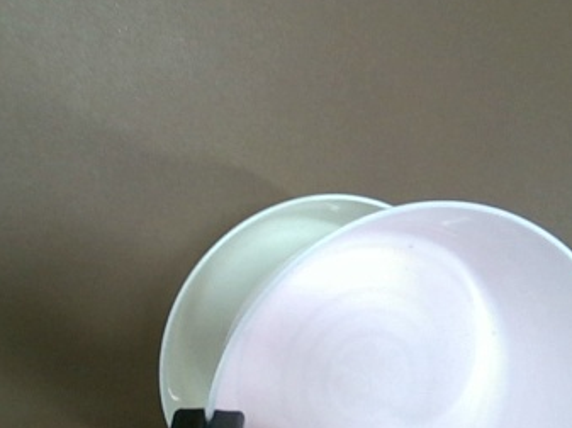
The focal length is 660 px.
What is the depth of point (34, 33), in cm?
24.1
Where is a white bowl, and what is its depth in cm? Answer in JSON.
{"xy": [260, 245], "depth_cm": 25.6}
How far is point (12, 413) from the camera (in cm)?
25.1
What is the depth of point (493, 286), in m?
0.197
